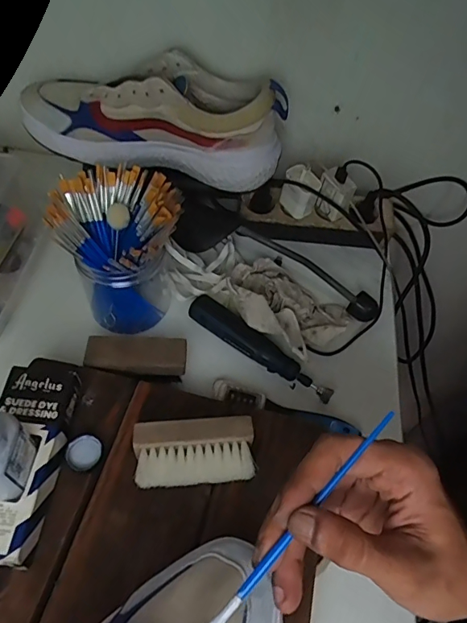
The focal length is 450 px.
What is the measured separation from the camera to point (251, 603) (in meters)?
0.267

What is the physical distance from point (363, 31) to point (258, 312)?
282 millimetres

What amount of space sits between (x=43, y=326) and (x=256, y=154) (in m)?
0.300

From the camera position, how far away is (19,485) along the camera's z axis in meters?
0.323

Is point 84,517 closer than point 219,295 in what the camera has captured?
Yes

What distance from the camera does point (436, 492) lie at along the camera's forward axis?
23.8 centimetres

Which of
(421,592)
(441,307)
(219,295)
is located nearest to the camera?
(421,592)

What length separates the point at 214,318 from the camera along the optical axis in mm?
484

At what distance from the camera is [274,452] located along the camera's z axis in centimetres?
37.8

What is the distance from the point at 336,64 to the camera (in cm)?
49.6

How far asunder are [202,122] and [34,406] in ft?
1.050

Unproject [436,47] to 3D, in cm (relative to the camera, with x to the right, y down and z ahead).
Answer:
(15.5, -20.2, 34.6)

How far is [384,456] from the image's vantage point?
0.791 ft

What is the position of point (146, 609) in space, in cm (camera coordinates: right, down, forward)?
(-5.0, 17.1, 25.9)

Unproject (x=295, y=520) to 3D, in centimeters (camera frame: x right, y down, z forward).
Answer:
(3.2, 10.7, 23.2)

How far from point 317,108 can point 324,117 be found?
0.051 feet

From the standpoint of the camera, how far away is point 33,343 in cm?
47.8

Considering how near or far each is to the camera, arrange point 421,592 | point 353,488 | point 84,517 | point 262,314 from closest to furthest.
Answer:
point 421,592
point 353,488
point 84,517
point 262,314

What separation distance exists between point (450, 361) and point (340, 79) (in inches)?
26.91

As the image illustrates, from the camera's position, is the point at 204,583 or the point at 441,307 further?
the point at 441,307

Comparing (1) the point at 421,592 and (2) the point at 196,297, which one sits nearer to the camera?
(1) the point at 421,592

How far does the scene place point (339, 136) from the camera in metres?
0.616

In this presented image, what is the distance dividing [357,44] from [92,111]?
0.281 m
